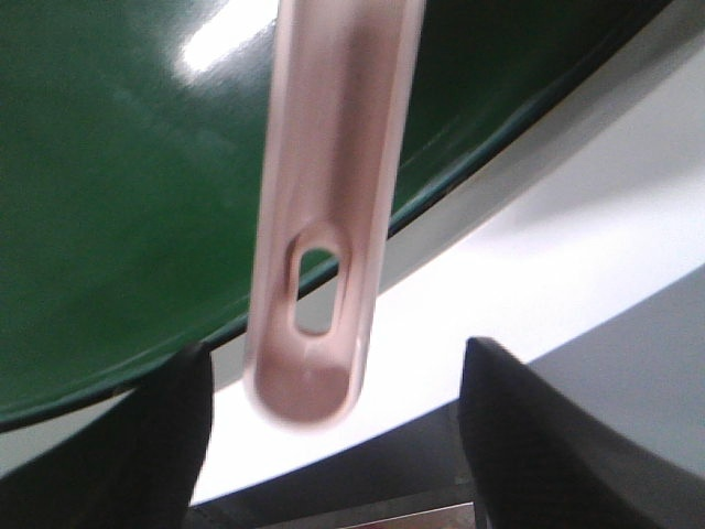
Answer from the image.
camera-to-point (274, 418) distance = 13.2 centimeters
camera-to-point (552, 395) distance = 9.2 centimeters
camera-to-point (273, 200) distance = 12.2 centimeters
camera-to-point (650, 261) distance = 17.4 centimeters
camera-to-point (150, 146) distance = 21.7 centimeters
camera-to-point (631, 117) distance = 15.0 centimeters
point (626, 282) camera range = 18.0 centimeters
